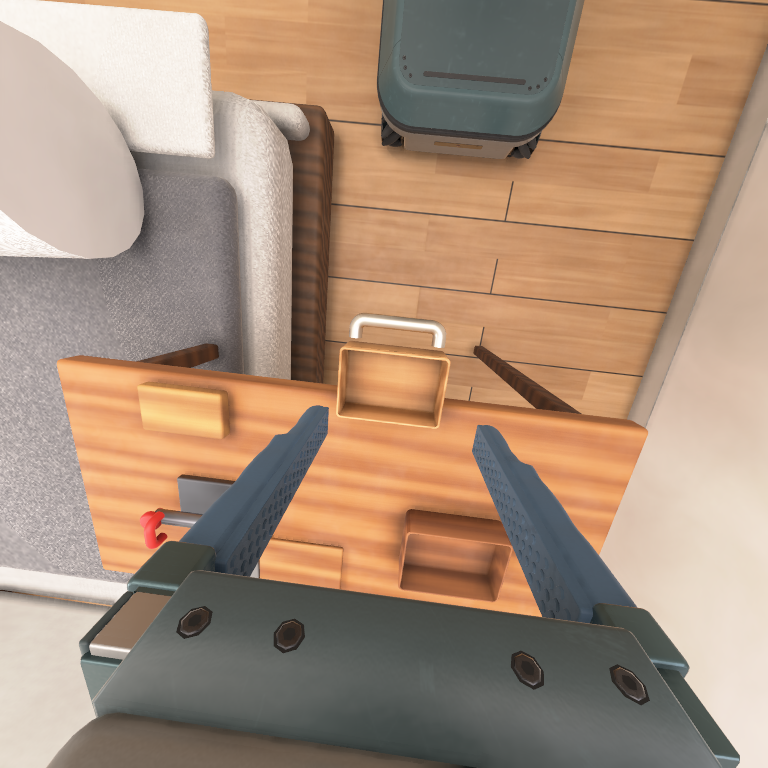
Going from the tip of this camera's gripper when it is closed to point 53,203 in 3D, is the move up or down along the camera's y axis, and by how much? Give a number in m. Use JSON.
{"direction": "up", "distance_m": 0.311}

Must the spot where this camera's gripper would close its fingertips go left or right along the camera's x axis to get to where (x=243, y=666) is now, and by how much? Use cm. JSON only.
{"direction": "left", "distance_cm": 2.9}

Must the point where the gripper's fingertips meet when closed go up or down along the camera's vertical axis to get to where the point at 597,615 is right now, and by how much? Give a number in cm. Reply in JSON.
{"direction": "down", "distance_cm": 2.6}

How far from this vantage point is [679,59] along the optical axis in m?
0.88

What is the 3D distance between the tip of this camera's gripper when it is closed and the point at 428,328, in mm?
206

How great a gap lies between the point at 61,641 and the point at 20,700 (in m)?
0.15

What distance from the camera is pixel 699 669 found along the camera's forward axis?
85.1 cm

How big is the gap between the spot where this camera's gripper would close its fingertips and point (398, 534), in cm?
38.6

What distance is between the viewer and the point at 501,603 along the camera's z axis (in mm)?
514

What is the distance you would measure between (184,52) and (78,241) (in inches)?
15.60

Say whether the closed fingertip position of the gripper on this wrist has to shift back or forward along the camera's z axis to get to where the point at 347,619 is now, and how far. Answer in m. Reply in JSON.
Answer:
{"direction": "back", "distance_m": 0.116}

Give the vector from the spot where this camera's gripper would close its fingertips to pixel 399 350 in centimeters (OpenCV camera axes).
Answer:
(0.9, -6.6, 19.7)

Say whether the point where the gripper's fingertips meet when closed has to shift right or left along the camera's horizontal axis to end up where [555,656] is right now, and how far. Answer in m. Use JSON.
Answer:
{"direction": "right", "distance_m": 0.018}

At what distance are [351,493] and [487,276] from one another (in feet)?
3.07

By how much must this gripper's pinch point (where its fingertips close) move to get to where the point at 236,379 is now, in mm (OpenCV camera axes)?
(-221, -31, 264)

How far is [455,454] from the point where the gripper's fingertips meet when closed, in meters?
0.30

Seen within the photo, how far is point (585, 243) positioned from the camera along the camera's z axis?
1036 mm

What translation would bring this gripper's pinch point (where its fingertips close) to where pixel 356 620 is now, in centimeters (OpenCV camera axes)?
(-1.4, 1.4, -11.6)

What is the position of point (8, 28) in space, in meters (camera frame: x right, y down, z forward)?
(-0.517, -0.489, 0.413)

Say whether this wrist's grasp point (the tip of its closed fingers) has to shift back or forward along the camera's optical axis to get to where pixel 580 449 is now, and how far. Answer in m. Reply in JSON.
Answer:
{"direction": "forward", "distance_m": 0.256}
